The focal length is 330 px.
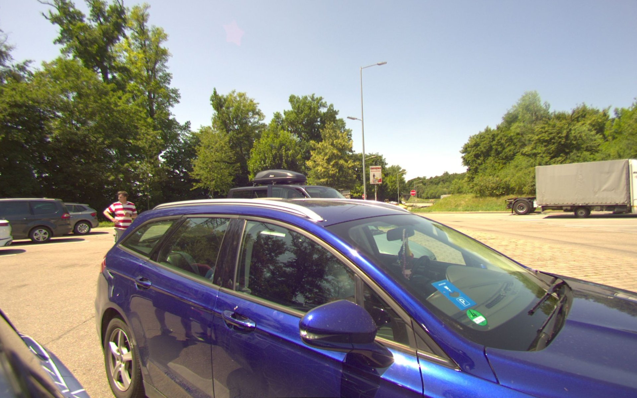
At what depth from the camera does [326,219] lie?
2475 millimetres

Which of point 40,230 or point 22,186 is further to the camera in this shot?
point 22,186

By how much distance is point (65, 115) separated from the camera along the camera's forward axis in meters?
26.8

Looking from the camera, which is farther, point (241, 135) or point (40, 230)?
point (241, 135)

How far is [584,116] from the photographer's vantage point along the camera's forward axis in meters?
40.0

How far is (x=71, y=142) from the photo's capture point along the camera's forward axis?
24.3 m

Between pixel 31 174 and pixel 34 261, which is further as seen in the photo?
pixel 31 174

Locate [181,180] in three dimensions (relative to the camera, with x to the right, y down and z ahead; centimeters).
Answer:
(-1642, -215, 4125)

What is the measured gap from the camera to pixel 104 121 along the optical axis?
2894 centimetres

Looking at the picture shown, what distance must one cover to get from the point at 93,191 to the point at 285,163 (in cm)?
1725

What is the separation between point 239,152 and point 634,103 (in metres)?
46.5

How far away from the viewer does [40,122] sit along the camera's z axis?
25.5 m

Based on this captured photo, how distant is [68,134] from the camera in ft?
76.3

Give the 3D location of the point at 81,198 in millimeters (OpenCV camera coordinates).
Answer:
(-18600, 19, 26524)

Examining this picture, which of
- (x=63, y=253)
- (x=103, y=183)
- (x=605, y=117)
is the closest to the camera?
(x=63, y=253)

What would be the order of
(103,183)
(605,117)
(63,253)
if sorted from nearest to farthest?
(63,253), (103,183), (605,117)

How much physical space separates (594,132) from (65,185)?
50.1m

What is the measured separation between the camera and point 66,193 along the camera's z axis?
2575 centimetres

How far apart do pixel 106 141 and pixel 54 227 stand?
14466mm

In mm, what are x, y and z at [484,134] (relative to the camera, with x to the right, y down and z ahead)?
(24883, -8982, 48047)

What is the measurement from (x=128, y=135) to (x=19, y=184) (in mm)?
8375

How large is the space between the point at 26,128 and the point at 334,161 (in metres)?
23.6

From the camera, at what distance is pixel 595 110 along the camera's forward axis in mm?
40549
